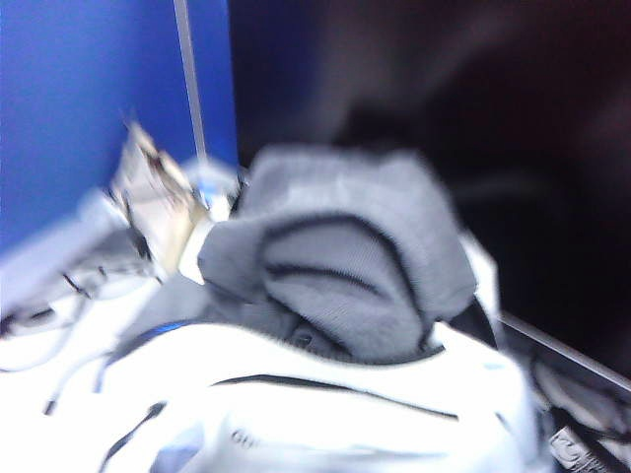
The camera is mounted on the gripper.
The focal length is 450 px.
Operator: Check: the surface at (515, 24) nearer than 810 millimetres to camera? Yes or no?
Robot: Yes.
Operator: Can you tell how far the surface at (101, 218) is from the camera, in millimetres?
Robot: 691 millimetres.
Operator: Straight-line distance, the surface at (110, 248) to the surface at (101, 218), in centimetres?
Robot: 4.9 centimetres.
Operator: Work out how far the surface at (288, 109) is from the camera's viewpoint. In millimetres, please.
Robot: 518 millimetres.
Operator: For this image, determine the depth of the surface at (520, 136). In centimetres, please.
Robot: 37.5 centimetres.
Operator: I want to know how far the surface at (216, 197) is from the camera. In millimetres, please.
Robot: 833 millimetres.
